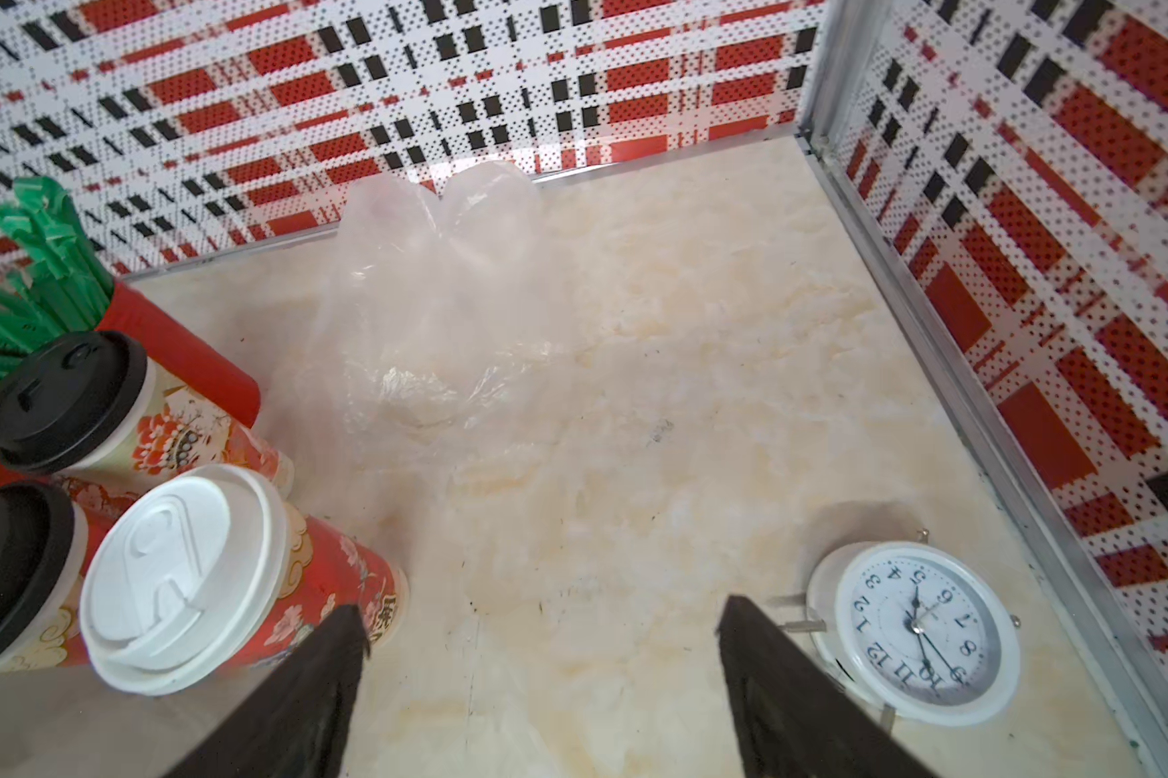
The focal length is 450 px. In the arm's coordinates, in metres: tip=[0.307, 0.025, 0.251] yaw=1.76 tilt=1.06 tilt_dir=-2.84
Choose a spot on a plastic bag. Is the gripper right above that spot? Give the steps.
Plastic bag: at (445, 308)
Spot straight below the gripper: (605, 679)
Error right in the picture: about -0.144 m
Error up in the picture: about 0.311 m
Picture right, in the arm's axes = (cos(yaw), sin(yaw)) = (cos(1.76), sin(1.76)) = (-0.188, 0.982)
Picture up, in the arm's axes = (-sin(yaw), cos(yaw)) = (-0.982, -0.188)
Move = error right * picture right + error up * picture up = -0.144 * (-0.188, 0.982) + 0.311 * (-0.982, -0.188) = (-0.278, -0.200) m
New position = tip + move = (0.307, 0.025) + (-0.278, -0.200) = (0.029, -0.175) m
Length of the move = sqrt((-0.278)^2 + (-0.200)^2) = 0.342 m
Lined up (within 0.02 m)? 0.342 >= 0.02, so no
